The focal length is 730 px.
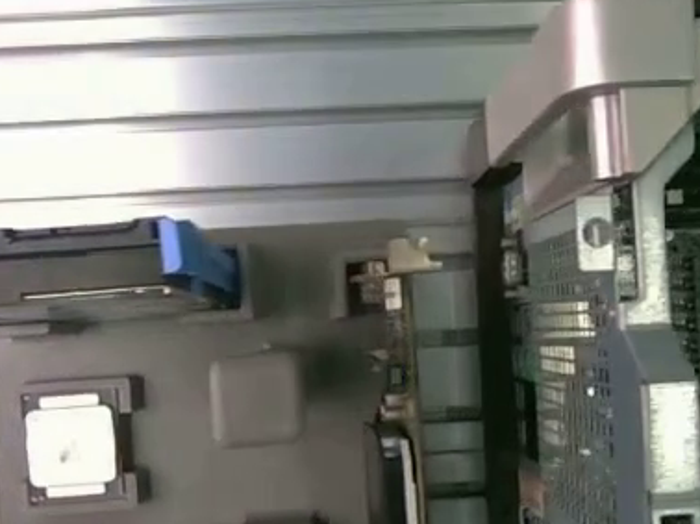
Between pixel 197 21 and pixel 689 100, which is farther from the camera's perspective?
pixel 197 21

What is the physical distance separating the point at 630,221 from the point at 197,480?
24.3 cm

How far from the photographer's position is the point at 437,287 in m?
0.384

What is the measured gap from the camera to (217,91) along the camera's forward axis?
391mm

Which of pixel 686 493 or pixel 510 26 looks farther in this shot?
pixel 510 26

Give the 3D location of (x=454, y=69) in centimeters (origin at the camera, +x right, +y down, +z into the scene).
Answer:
(5.6, -10.2, 39.4)

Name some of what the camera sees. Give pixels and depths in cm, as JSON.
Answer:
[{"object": "silver-topped processor chip", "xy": [75, 447], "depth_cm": 34.8}]

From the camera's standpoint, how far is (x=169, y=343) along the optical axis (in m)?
0.366

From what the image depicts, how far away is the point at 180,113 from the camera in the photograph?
15.35 inches

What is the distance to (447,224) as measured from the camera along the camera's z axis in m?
0.386

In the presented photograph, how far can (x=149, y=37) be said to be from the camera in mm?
392

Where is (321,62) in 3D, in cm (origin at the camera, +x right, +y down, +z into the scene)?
(-1.5, -10.6, 39.4)

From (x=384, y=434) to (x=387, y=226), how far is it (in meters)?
0.119

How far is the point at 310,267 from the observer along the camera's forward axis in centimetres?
37.4

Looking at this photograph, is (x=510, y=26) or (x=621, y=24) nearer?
(x=621, y=24)

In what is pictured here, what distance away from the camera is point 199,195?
1.266 ft

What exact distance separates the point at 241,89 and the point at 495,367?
196 mm

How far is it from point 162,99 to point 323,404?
181 mm
